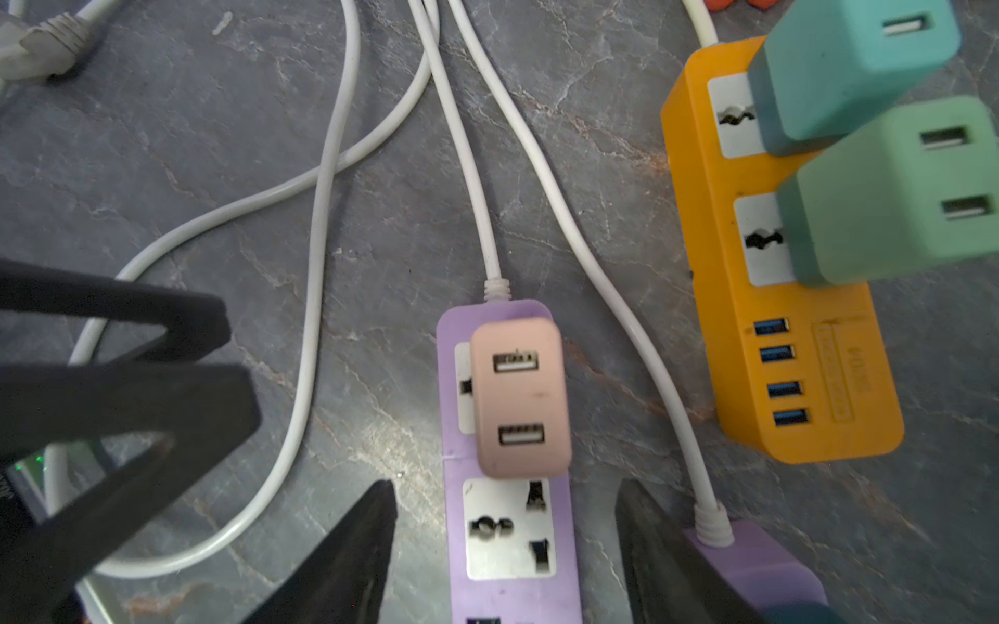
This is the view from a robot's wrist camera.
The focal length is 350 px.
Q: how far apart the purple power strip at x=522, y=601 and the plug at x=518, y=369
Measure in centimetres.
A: 9.4
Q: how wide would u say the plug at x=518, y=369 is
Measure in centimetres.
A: 2.5
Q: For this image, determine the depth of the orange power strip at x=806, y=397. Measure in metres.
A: 0.129
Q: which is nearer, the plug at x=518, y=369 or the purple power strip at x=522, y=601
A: plug
